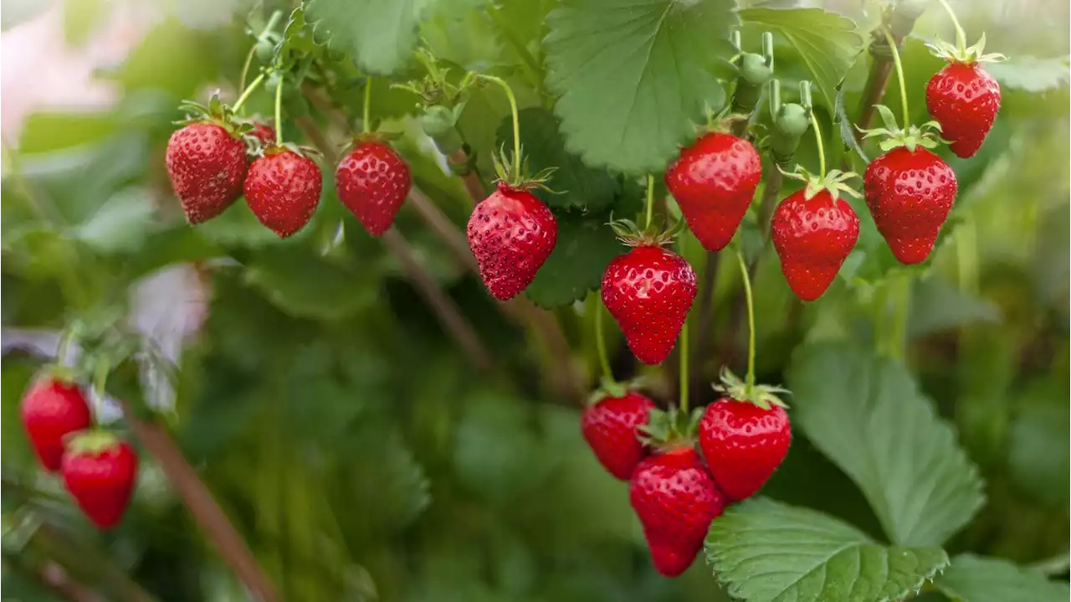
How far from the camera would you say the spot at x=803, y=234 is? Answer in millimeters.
It's about 294 millimetres away.
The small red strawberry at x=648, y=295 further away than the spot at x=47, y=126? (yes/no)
no
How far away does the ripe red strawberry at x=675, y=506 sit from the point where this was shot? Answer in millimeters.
I'd estimate 330 millimetres.
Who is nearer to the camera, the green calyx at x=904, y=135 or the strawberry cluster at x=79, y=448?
The green calyx is closest.
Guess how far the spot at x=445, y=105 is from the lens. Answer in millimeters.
Maybe 324 millimetres.
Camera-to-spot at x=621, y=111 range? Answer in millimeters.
Its depth is about 287 millimetres.
